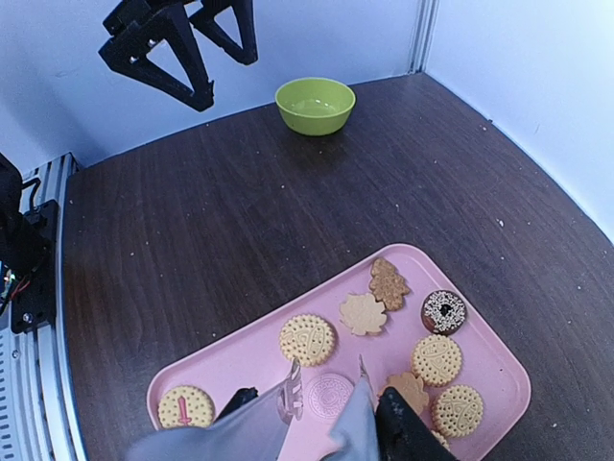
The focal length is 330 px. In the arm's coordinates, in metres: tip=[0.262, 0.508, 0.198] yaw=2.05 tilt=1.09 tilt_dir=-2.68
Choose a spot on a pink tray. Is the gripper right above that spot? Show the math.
Pink tray: pixel (246, 359)
Going straight down, the gripper lands at: (313, 432)
Offset right in the image ≈ -0.058 m
Offset up in the image ≈ 0.064 m
Image right, in the arm's axes = (cos(yaw), sin(yaw)) = (cos(2.05), sin(2.05)) = (-0.461, 0.887)
Image up, in the arm's axes = (-sin(yaw), cos(yaw)) = (-0.887, -0.461)
Move = offset right · image right + offset up · image up = -0.058 · (-0.461, 0.887) + 0.064 · (-0.887, -0.461) = (-0.030, -0.081) m
New position = tip + move = (0.262, 0.508) + (-0.030, -0.081) = (0.232, 0.427) m
Distance to move = √((-0.030)² + (-0.081)²) = 0.086 m
Lined up (within 0.02 m)? 0.086 ≥ 0.02, so no
